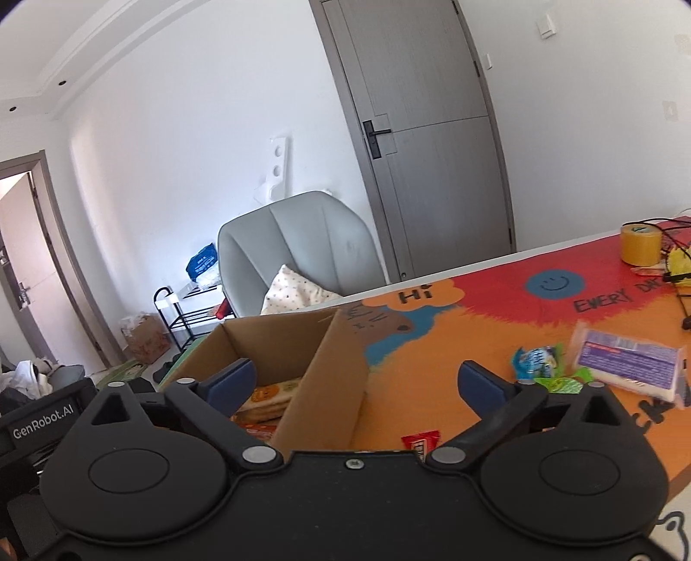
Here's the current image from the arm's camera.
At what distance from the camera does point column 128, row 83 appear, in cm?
148.4 cm
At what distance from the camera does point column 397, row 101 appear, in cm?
158.5 cm
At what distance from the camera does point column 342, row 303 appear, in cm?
53.8 cm
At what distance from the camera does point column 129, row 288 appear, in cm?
212.9 cm
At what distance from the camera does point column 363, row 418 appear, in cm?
29.1 cm
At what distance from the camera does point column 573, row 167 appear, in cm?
98.5 cm
